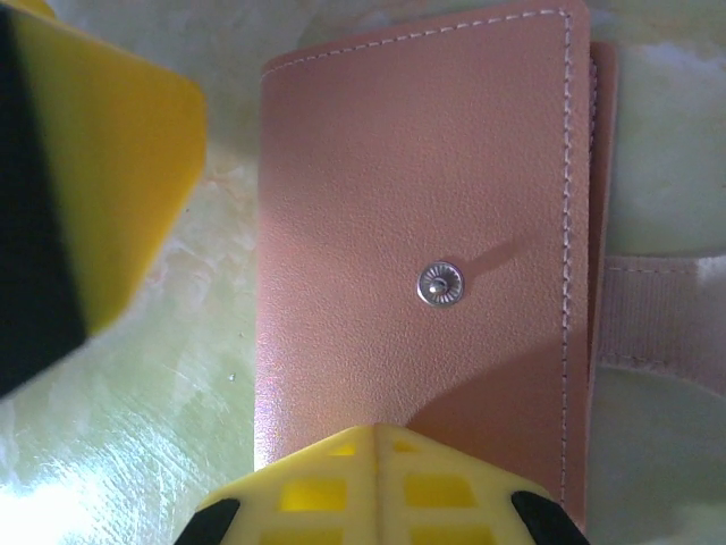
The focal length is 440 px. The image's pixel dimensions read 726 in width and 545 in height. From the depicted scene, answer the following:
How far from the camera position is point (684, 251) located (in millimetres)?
82

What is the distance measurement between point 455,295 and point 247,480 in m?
0.049

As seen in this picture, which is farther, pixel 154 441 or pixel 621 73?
pixel 154 441

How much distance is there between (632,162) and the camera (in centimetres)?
8.5

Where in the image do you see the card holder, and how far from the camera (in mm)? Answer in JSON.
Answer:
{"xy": [421, 203], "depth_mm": 88}

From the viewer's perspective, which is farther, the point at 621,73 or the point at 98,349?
the point at 98,349

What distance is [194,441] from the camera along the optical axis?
139mm

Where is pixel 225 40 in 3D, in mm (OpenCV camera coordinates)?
(-43, -70, 133)

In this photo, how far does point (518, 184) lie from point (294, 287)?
0.053 meters

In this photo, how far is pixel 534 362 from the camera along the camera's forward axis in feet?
0.267

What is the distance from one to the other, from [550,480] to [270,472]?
2.02 inches

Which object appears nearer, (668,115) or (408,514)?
(408,514)

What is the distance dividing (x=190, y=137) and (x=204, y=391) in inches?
3.59

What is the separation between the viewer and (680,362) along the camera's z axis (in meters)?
0.082

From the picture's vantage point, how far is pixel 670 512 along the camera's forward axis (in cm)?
8.3

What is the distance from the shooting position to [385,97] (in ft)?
0.297

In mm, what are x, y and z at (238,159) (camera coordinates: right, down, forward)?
(-38, -34, 130)

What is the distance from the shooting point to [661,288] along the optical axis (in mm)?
83
